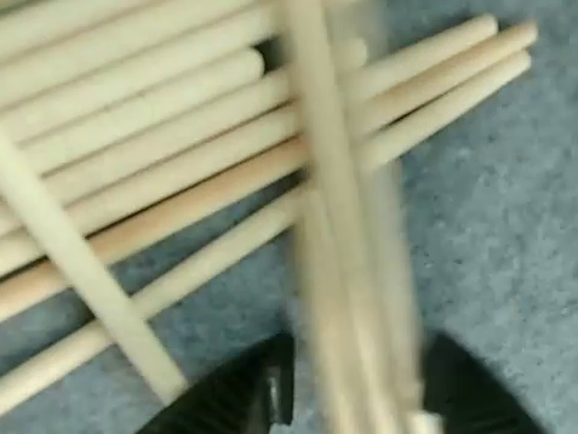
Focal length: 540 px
Using depth, how far is the surface at column 561, row 333 from the surface at column 330, row 267? A rough figure will do.
Around 3 inches, point to point.
Camera-to-surface at column 547, row 46 range? A rough figure will do.
4 inches from the camera.
Give the depth of the surface at column 354, row 272 relative to the camera. A rough figure will do.
4 inches or so.
Is the surface at column 356, row 409 in front of the surface at column 436, row 119, as seen from the camera? Write 1 for yes and 0 for no.
0
